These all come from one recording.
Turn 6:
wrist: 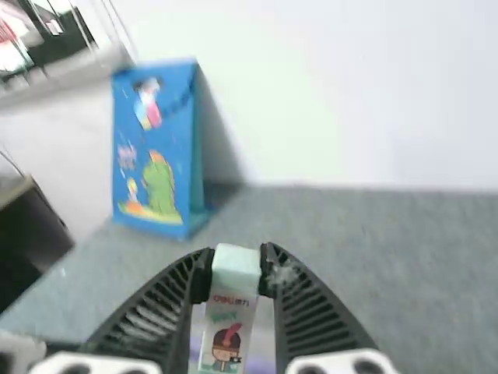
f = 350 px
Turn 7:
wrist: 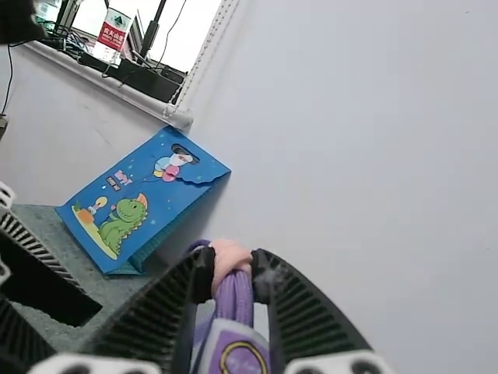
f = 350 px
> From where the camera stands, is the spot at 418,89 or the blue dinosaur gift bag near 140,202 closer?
spot at 418,89
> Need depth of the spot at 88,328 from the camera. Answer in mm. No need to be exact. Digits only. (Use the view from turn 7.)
428
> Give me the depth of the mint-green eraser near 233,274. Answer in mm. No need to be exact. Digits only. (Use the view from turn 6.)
115
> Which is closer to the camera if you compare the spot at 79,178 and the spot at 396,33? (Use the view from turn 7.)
spot at 396,33
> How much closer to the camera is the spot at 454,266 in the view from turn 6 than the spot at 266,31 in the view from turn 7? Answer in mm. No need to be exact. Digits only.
256
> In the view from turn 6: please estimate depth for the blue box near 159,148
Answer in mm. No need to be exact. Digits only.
558
